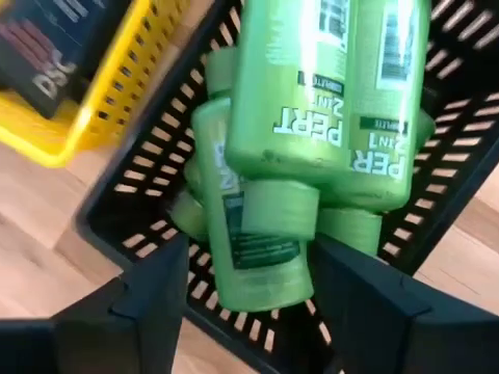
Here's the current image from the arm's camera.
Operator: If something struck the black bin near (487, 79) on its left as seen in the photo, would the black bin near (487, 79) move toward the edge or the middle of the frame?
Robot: the edge
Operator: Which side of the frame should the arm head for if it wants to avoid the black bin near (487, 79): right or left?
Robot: left
